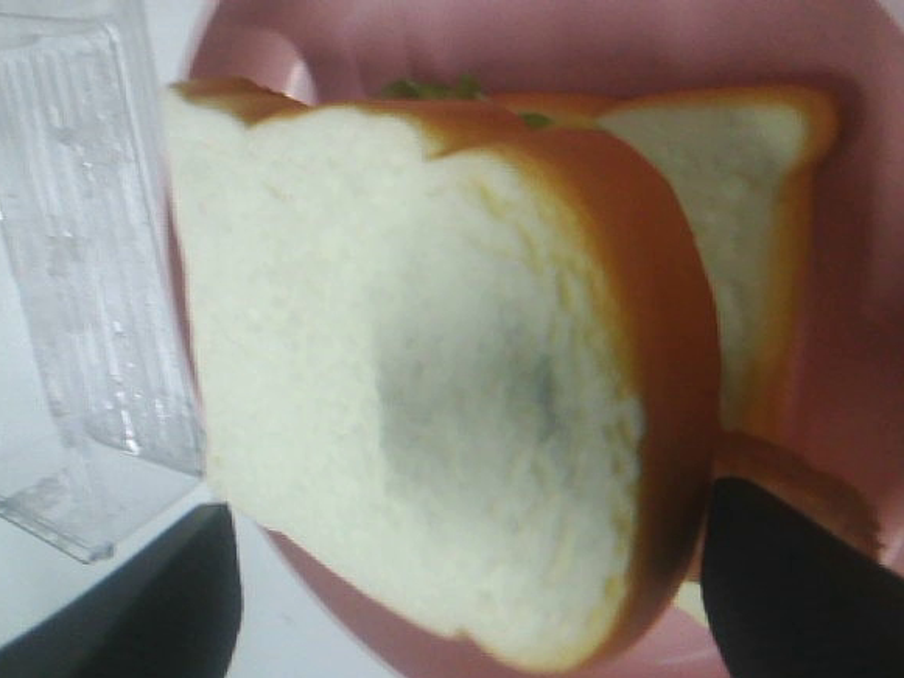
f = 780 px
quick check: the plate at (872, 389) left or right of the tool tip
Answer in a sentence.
Relative to the gripper, the plate at (872, 389) is on the right.
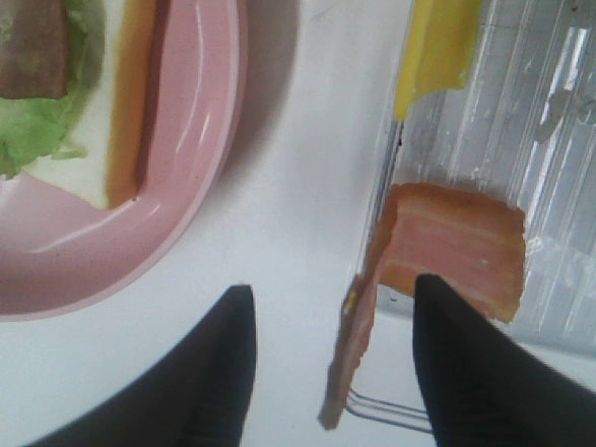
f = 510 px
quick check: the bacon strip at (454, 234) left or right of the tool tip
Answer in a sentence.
Relative to the gripper, the bacon strip at (454, 234) is on the right.
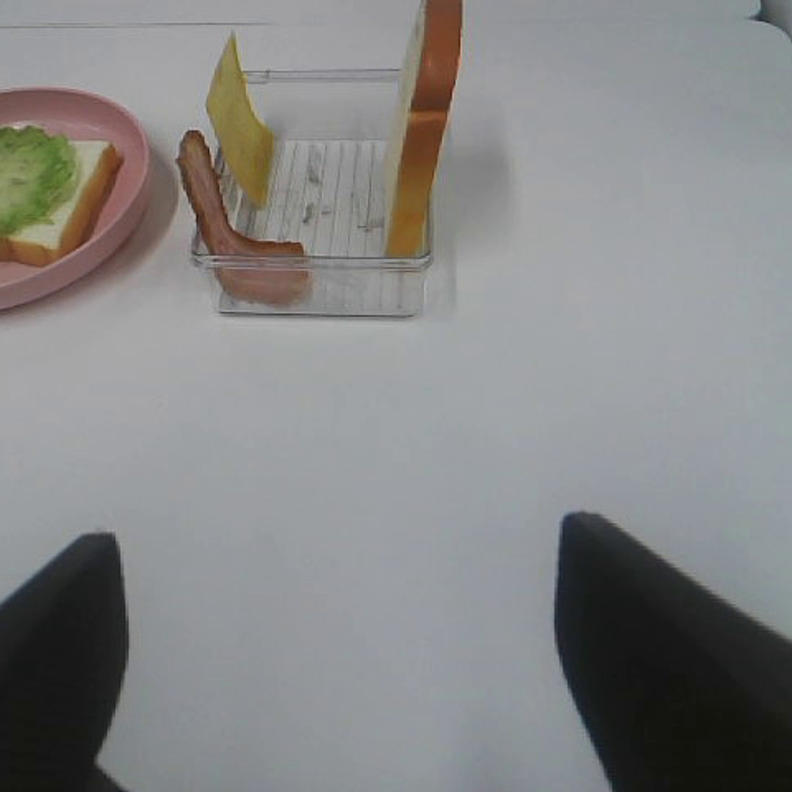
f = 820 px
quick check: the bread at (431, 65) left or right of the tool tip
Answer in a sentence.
Relative to the gripper, the bread at (431, 65) is on the right.
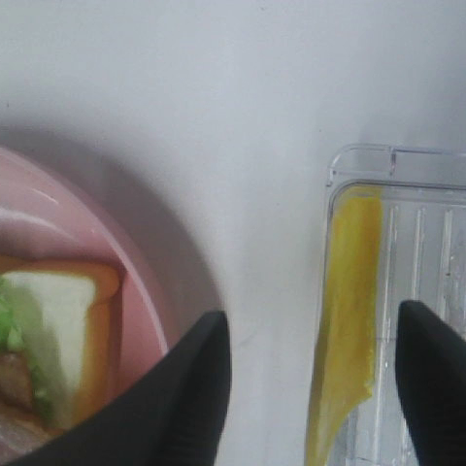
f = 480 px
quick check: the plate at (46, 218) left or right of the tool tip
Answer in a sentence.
Relative to the gripper, the plate at (46, 218) is on the left.
